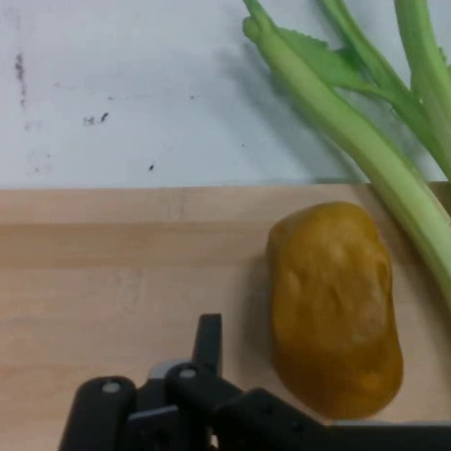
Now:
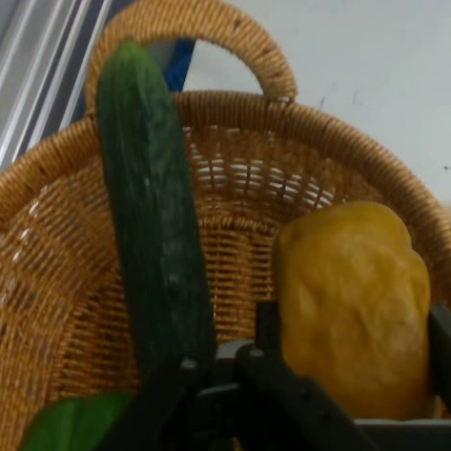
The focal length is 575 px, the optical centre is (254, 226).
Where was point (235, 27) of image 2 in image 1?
out of view
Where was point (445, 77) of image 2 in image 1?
out of view
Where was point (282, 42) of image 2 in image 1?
out of view
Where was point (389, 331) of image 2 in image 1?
moved
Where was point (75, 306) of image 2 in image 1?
out of view
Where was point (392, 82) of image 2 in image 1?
out of view
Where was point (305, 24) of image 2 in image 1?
out of view
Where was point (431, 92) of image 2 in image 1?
out of view
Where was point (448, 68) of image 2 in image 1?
out of view
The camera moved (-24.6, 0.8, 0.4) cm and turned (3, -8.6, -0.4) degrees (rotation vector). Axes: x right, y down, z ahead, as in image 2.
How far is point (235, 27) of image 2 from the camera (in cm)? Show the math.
Match in image 1: out of view, so can't triangulate
Depth by eye ≈ 25.5 cm
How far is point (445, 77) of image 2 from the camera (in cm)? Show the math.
Match in image 1: out of view, so can't triangulate
Depth by eye ≈ 38.5 cm
